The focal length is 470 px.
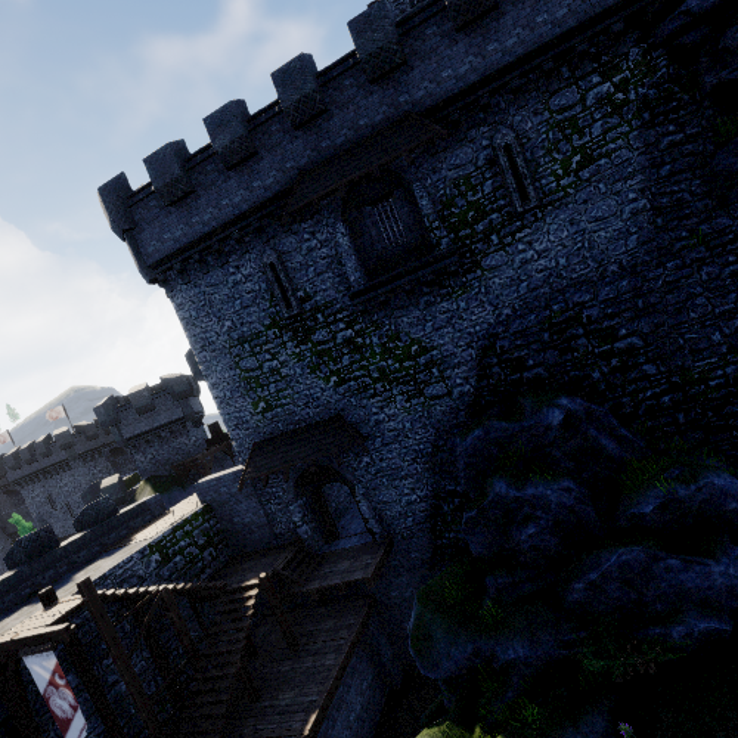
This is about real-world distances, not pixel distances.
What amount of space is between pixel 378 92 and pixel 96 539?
20519 mm

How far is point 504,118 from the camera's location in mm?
15805

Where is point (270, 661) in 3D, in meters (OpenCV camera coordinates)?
(-3.81, 11.39, 17.52)

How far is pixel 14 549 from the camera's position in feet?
57.3

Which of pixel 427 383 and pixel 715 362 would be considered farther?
pixel 427 383

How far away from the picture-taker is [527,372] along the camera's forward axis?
1620 centimetres

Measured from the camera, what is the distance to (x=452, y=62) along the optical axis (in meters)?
15.7

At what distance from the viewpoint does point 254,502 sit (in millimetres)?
20766

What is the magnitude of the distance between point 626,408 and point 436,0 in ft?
46.3

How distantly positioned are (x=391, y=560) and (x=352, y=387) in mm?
7451

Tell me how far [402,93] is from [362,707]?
2201cm

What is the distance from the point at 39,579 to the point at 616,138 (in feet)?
81.8

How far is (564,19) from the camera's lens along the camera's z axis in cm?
1462

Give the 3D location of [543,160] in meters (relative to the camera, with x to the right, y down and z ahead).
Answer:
(5.61, -6.62, 15.62)

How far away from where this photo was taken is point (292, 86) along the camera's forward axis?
1675 cm

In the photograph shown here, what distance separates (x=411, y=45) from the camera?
16.0 meters

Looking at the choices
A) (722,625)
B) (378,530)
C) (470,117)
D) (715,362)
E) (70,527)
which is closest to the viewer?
(722,625)

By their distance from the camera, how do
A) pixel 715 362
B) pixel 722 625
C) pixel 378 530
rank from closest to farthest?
pixel 722 625 < pixel 715 362 < pixel 378 530

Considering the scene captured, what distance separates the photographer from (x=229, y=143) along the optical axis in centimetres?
1775

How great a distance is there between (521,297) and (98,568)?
1801cm

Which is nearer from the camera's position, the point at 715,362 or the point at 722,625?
the point at 722,625

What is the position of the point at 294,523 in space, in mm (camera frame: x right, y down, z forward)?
(-3252, 6788, 20175)

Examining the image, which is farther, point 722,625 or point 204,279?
point 204,279
